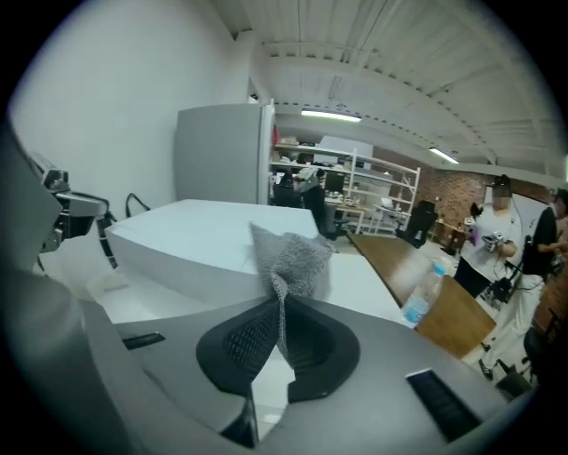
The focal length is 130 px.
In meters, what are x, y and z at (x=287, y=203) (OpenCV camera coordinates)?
(0.082, -0.368, 2.353)

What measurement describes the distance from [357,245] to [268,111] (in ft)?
3.143

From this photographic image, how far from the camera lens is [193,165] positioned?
661 millimetres

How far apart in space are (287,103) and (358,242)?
360.3 cm

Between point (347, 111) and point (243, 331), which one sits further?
point (347, 111)

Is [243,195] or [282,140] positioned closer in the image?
[243,195]

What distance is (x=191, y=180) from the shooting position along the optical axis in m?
0.691

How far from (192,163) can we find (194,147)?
99 mm

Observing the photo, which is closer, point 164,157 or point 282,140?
point 164,157

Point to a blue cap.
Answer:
[439,268]

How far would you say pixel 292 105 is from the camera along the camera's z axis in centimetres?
271.3

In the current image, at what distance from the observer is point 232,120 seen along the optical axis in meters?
0.588

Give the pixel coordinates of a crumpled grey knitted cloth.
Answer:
[288, 259]

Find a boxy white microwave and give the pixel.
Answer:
[187,235]

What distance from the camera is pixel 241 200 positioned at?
744mm

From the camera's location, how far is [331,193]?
112.20 inches

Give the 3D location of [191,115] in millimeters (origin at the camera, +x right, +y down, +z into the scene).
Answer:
(-525, -621, 551)

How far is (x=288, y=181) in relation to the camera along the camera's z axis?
220.9cm

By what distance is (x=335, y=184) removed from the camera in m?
2.772

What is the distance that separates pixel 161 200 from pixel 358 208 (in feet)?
8.765
